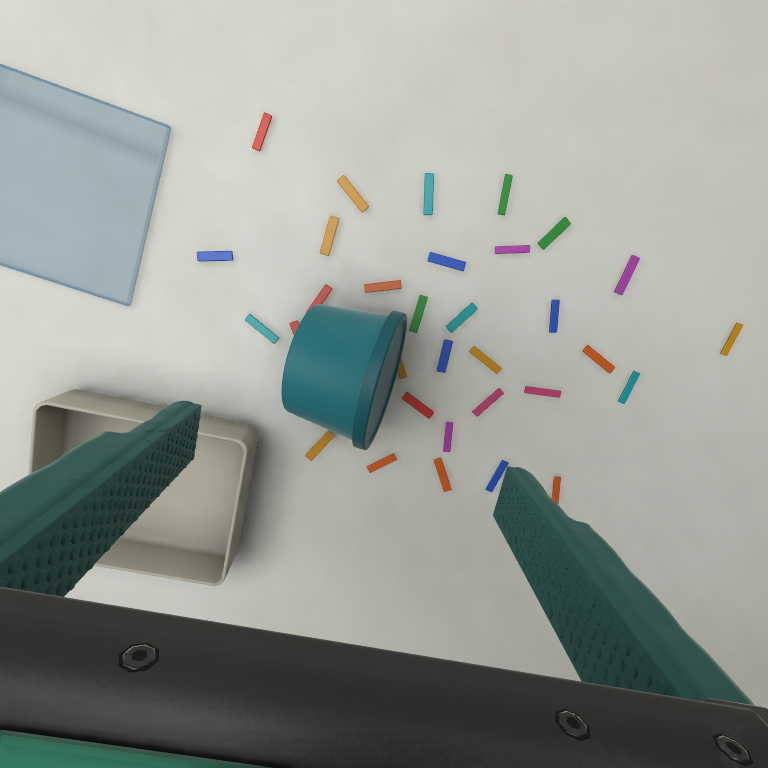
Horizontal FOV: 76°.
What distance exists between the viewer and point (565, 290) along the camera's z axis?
403 millimetres

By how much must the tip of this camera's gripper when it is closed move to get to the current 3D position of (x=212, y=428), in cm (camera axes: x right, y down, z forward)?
(-12.2, 0.2, 17.8)

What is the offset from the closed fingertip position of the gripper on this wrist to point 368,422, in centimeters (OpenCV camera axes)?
(0.3, -0.8, 11.6)

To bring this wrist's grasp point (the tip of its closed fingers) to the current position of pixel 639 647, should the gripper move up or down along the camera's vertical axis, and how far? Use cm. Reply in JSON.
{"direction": "down", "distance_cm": 2.5}

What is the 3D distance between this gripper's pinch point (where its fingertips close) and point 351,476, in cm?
23.2

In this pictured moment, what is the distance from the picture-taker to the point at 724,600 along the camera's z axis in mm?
476

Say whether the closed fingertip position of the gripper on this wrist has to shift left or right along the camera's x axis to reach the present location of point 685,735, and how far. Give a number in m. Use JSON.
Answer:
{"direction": "right", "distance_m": 0.056}

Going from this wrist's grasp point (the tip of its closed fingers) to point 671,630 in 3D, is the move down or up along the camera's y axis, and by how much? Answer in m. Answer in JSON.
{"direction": "down", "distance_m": 0.025}

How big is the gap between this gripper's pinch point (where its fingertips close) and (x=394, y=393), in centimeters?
21.4

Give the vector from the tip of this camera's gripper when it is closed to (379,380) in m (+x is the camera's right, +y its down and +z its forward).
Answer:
(0.010, -0.035, 0.123)

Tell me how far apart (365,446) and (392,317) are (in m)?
0.092

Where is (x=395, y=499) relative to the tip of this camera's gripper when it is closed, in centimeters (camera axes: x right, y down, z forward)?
(2.3, 7.1, 23.3)

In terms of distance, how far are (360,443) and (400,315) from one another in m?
0.092

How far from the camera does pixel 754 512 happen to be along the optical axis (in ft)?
1.497

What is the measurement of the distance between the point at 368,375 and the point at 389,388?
96 mm

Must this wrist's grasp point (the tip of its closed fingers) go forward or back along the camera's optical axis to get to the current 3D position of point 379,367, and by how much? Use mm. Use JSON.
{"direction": "forward", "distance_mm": 103}

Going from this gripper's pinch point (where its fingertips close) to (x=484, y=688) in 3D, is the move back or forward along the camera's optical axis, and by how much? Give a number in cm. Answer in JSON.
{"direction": "back", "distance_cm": 13.6}

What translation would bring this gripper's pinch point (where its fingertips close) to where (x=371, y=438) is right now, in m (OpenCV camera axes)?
(0.004, 0.009, 0.166)

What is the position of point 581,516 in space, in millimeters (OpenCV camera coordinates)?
(182, 122, 450)

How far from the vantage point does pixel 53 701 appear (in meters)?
0.054
